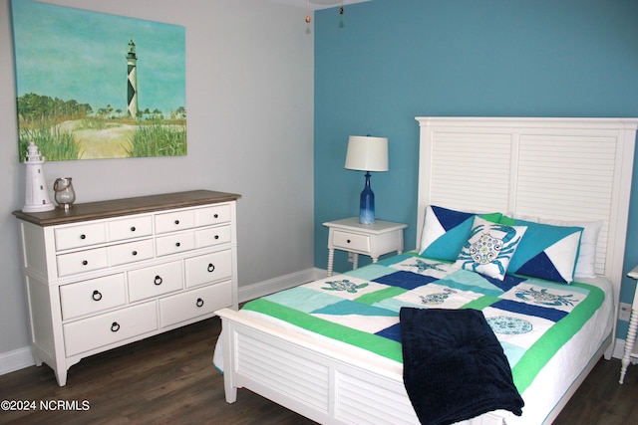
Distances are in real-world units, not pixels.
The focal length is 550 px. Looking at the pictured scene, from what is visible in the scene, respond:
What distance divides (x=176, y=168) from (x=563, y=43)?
8.80 ft

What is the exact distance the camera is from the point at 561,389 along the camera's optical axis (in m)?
2.49

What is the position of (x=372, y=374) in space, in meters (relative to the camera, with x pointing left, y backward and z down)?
(-0.22, -2.21, 0.66)

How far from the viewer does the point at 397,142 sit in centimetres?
432

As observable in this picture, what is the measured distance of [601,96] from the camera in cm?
330

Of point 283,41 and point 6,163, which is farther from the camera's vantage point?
point 283,41

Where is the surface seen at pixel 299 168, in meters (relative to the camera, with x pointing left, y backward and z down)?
(0.17, -4.80, -0.38)

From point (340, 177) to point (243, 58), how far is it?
4.20 ft

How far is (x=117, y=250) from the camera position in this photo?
125 inches

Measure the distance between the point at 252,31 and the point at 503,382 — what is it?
3.27m

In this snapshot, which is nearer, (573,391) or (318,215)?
(573,391)

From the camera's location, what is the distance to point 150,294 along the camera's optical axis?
133 inches

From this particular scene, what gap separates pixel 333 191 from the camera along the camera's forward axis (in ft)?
15.8

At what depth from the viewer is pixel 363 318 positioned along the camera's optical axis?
2.59m

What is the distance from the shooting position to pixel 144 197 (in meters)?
3.65

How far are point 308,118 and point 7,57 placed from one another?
7.96ft

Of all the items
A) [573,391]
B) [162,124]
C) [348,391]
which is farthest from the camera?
[162,124]

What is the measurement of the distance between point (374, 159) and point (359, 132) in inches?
21.2

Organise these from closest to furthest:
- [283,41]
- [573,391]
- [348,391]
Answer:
[348,391] < [573,391] < [283,41]

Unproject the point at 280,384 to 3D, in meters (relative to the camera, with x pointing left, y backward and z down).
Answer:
(0.18, -2.62, 0.82)

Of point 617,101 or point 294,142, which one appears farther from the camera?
point 294,142

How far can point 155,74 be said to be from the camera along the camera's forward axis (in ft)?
12.0

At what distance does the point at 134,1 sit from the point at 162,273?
68.8 inches
